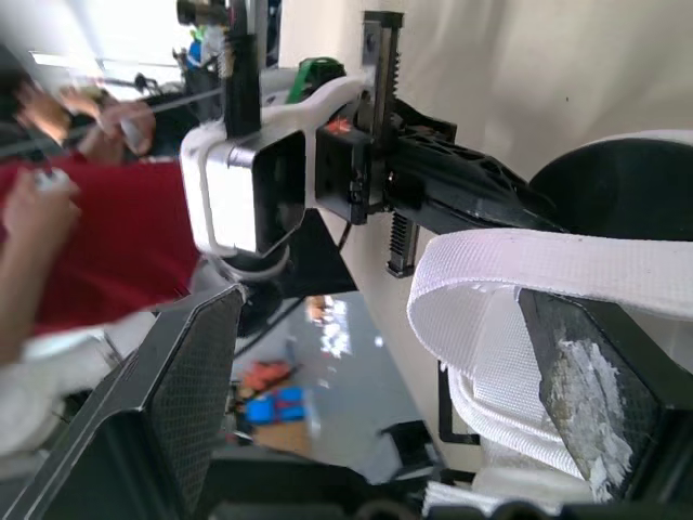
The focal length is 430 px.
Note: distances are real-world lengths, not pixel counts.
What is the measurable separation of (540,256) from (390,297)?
24.5cm

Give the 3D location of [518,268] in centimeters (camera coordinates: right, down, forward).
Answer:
(3.6, 0.1, 8.9)

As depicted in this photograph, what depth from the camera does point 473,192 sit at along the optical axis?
134 millimetres

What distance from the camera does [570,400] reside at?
7.7 centimetres

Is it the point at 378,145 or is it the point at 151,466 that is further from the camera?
the point at 378,145

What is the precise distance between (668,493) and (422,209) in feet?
0.367

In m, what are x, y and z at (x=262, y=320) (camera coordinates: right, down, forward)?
(-0.074, 0.049, 0.379)

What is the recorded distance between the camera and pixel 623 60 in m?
0.142

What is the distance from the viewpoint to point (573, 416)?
0.250 ft

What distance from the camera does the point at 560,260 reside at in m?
0.085

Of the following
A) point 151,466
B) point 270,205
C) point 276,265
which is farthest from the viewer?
point 276,265

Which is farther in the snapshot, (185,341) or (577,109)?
(577,109)

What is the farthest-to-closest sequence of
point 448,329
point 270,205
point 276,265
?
point 276,265 → point 270,205 → point 448,329

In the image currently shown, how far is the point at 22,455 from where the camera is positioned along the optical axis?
0.272 meters

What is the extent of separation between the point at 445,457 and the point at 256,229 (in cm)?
21.3

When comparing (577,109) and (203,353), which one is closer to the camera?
(203,353)

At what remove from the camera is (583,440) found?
74 mm

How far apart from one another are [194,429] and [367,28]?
141 millimetres

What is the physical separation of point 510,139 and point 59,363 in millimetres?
355

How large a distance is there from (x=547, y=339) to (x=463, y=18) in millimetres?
200

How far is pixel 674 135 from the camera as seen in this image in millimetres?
115

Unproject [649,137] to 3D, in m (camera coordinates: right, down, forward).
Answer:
(0.087, -0.037, 0.120)

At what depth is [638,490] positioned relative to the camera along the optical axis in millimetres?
62
